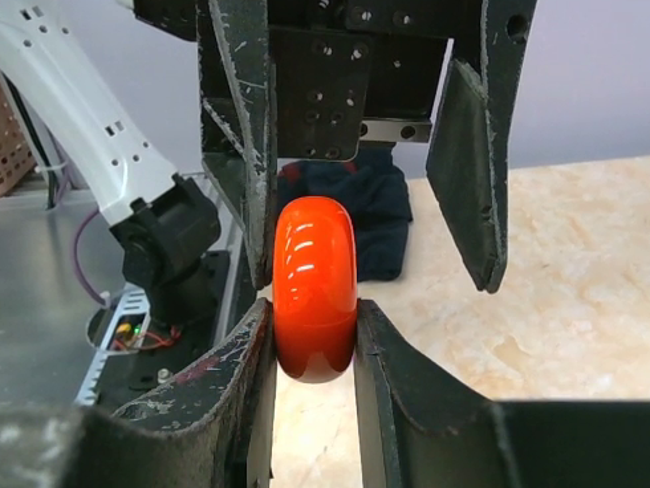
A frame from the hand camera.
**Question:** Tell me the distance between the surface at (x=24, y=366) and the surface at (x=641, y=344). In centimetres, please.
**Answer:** 58.8 cm.

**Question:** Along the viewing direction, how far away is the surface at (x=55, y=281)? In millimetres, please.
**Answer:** 622 mm.

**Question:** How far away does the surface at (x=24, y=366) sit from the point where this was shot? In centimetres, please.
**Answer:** 51.8 cm.

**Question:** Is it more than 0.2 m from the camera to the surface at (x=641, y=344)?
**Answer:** Yep.

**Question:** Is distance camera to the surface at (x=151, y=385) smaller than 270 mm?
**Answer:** Nope.

